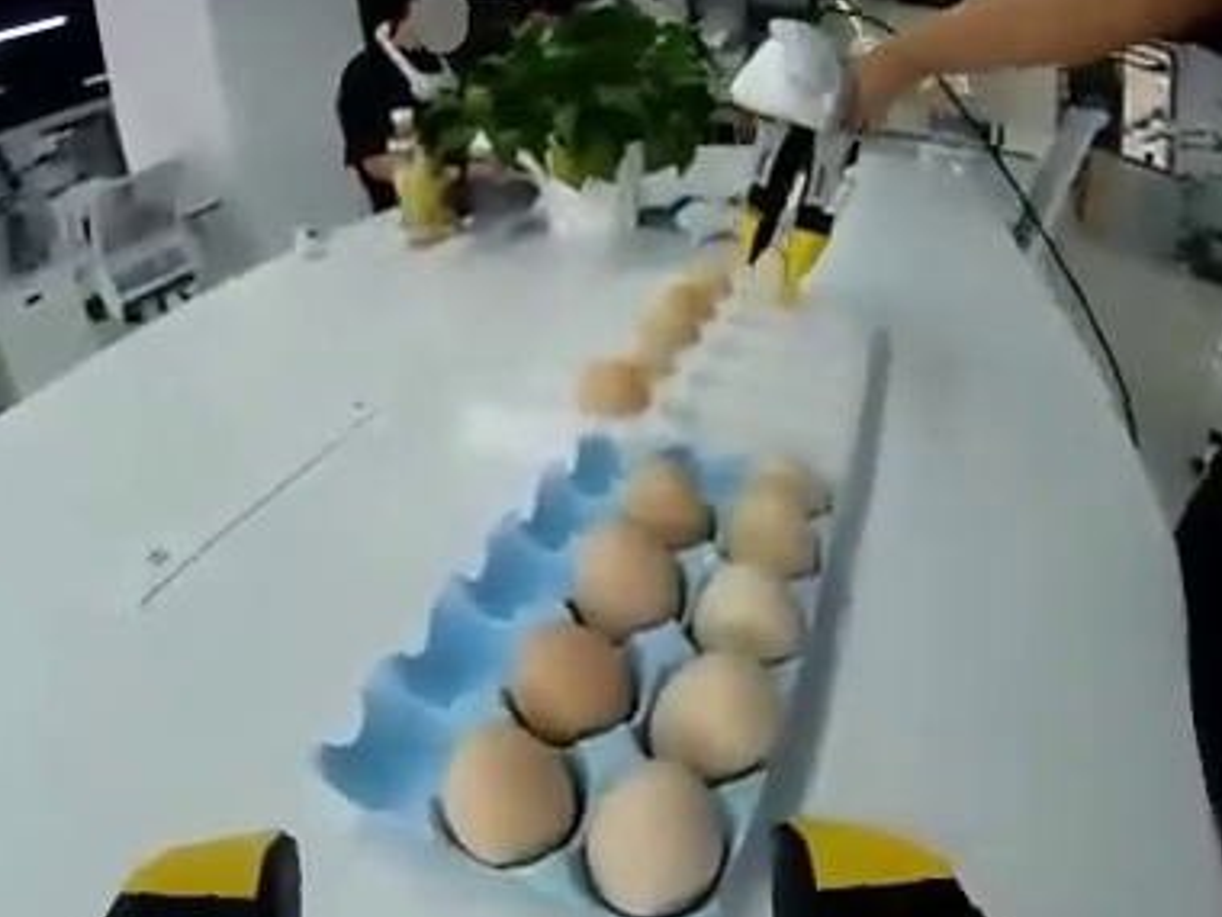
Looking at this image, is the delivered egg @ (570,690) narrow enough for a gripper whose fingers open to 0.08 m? yes
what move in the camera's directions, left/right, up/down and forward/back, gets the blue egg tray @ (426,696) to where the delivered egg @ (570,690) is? right 0.051 m, then up 0.010 m, then back 0.029 m
